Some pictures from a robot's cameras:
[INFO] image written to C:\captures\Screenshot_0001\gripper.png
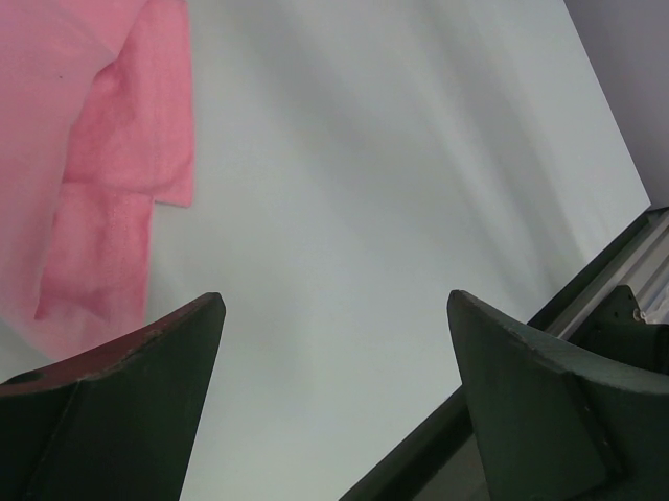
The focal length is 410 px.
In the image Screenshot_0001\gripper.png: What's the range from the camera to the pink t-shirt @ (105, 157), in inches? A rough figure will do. 9in
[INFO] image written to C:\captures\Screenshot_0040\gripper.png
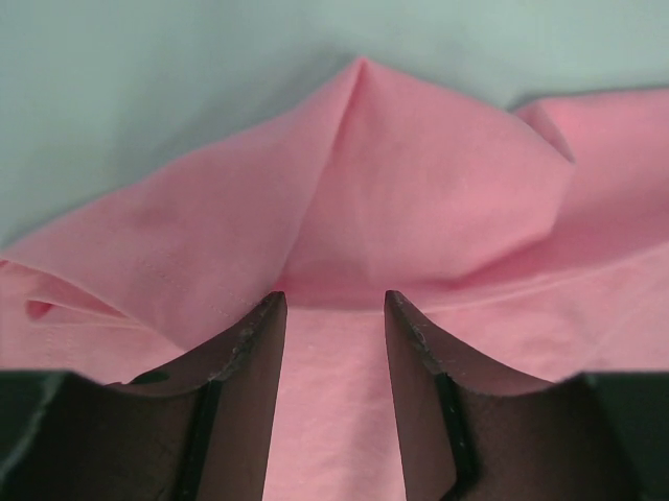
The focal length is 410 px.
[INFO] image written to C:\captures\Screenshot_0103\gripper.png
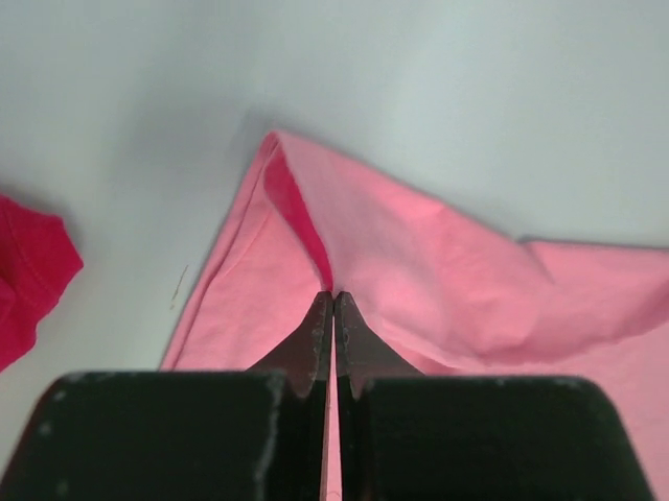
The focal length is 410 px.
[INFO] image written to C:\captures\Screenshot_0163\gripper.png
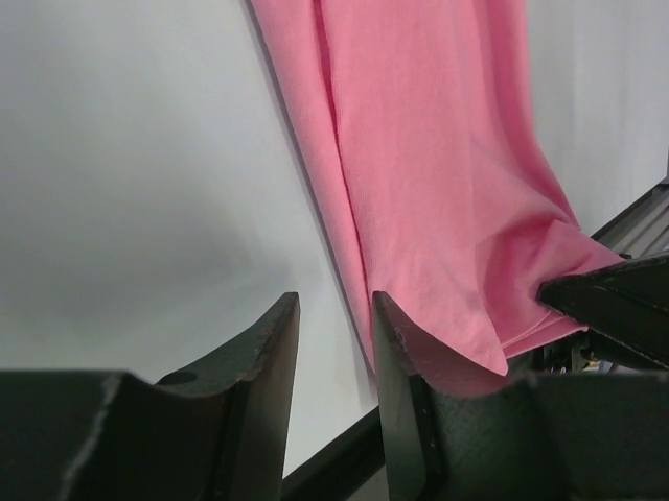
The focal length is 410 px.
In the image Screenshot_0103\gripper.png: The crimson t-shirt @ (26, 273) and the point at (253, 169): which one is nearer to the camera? The crimson t-shirt @ (26, 273)
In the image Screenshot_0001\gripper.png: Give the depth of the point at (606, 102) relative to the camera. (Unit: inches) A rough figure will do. 21in
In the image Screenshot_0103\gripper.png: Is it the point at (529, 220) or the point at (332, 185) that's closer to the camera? The point at (332, 185)
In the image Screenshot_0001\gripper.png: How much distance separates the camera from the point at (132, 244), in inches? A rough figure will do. 9in
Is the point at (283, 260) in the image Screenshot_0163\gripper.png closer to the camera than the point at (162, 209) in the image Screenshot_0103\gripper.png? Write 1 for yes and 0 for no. 1
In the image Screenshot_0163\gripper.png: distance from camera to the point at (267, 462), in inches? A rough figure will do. 4in
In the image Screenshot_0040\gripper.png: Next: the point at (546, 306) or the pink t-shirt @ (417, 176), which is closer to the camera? The pink t-shirt @ (417, 176)
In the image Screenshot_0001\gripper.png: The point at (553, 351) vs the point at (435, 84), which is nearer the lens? The point at (553, 351)
